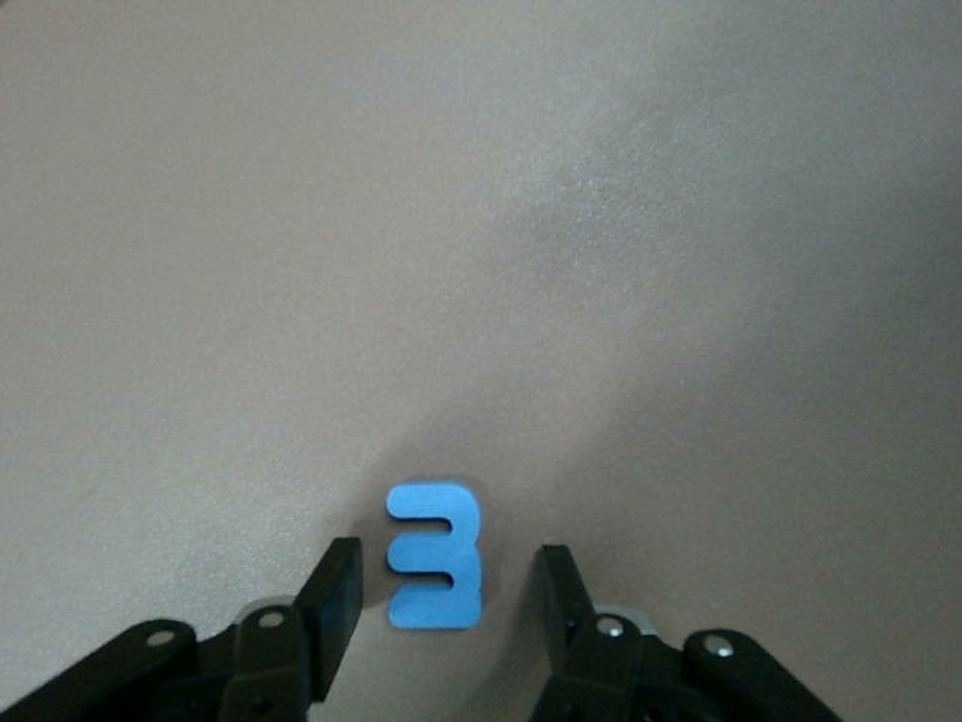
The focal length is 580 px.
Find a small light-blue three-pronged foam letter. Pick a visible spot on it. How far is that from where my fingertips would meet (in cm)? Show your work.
Where the fingertips would meet: pixel (449, 587), depth ≈ 16.4 cm
Small light-blue three-pronged foam letter: pixel (435, 555), depth ≈ 14.9 cm
Ahead = object depth - fingertip depth = 14.9 - 16.4 = -1.5 cm
Right of the fingertips ≈ -0.3 cm
Down from the fingertips ≈ -1.4 cm
Distance = √(ahead² + right² + down²) = √((-1.5)² + (-0.3)² + (-1.4)²) = 2.1 cm
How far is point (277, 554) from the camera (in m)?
0.158
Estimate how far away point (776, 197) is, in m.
0.160
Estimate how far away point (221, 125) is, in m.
0.166
